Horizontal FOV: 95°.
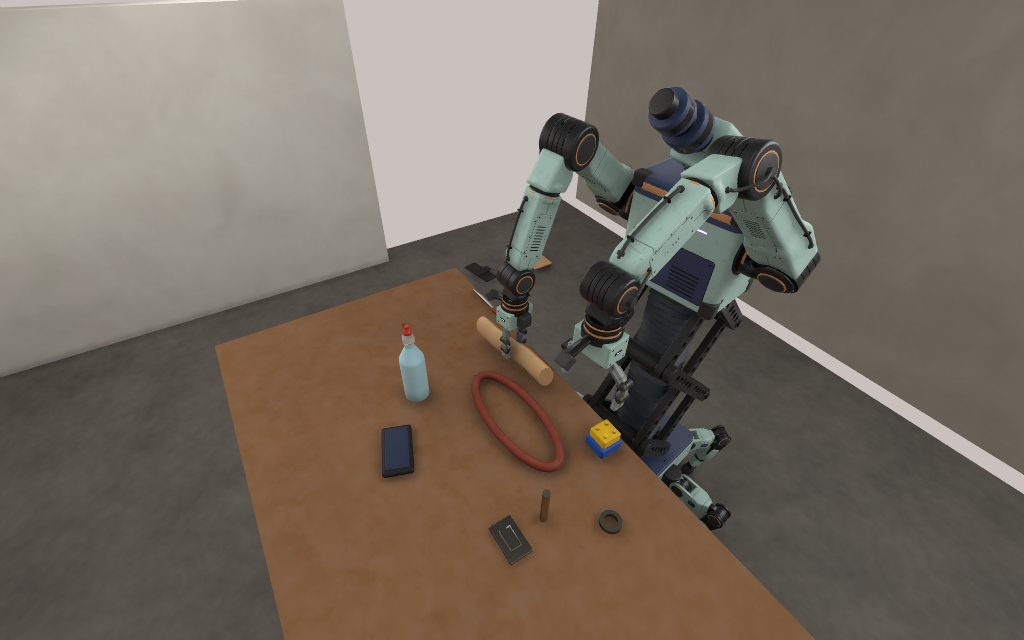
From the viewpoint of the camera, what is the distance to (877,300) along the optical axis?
2210 millimetres

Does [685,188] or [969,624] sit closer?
[685,188]

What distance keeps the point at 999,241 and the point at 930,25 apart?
0.854 metres

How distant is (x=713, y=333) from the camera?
54.43 inches

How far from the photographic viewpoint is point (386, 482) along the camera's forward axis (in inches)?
39.64

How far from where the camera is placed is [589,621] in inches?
32.05

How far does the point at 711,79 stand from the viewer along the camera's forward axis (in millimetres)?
2530

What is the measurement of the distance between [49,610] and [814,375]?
3224mm

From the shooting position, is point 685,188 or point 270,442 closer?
point 685,188

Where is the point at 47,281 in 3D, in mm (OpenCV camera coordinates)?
(-2135, -177, 2148)

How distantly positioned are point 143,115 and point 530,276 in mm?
2031

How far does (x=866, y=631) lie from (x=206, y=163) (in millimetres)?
3223

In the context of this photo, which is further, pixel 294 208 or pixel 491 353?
pixel 294 208

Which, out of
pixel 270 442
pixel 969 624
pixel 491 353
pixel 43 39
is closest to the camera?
pixel 270 442

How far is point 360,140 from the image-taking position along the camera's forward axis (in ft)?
8.401

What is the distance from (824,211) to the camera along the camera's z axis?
227.4cm

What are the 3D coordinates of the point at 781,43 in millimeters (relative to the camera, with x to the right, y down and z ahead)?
(1259, -1292, 2183)

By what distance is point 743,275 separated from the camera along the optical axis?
3.671 feet

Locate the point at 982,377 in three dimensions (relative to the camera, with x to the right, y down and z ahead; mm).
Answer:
(1984, 243, 1971)

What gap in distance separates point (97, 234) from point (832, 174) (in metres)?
3.423

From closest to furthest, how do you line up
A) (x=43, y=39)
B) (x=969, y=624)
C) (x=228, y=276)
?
(x=969, y=624), (x=43, y=39), (x=228, y=276)

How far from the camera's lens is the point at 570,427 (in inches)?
44.36

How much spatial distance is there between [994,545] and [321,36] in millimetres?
3485
